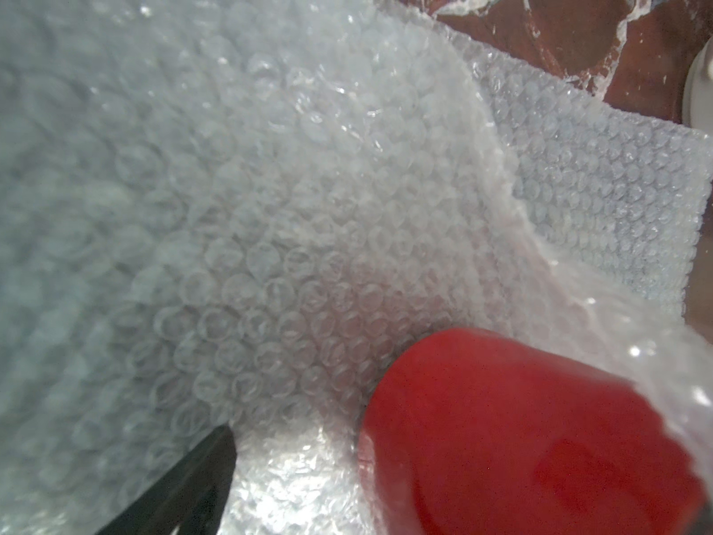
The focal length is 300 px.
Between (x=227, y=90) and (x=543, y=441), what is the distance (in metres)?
0.12

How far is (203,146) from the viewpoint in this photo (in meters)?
0.09

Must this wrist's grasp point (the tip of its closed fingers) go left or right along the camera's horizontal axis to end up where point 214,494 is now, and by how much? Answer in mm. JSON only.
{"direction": "left", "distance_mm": 46}

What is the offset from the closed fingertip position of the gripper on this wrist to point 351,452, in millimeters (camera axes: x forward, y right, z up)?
(22, -8, -17)

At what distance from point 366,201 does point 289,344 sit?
0.179 ft

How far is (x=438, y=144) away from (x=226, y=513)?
5.70 inches

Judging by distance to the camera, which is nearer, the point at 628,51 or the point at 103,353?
the point at 103,353

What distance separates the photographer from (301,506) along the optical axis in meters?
0.11

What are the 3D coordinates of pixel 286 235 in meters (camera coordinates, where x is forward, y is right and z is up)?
(0.100, -0.023, 0.010)

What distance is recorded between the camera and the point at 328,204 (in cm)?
10.4

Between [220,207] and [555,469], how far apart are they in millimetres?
104

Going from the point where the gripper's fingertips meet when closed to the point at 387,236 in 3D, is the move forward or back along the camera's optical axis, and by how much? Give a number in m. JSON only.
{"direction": "forward", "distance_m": 0.018}

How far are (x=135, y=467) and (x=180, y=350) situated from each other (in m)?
0.03

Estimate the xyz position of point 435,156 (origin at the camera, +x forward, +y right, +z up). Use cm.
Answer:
(11.7, 3.2, 4.1)

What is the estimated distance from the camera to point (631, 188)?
0.538 feet

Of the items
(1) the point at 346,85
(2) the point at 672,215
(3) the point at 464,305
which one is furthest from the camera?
(2) the point at 672,215

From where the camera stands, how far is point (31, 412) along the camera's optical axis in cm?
8.3

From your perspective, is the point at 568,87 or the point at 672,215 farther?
the point at 672,215

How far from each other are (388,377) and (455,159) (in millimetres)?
86

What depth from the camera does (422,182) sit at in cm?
11.6

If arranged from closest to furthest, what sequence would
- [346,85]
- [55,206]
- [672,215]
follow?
1. [55,206]
2. [346,85]
3. [672,215]

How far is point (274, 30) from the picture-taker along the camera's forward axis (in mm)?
92

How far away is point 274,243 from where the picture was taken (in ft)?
0.33

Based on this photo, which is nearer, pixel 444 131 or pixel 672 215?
pixel 444 131

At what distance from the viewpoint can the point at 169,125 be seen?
8.6 centimetres

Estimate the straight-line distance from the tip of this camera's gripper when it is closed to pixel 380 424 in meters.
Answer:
0.01

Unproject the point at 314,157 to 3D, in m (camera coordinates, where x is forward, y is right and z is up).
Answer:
(0.101, -0.014, 0.034)
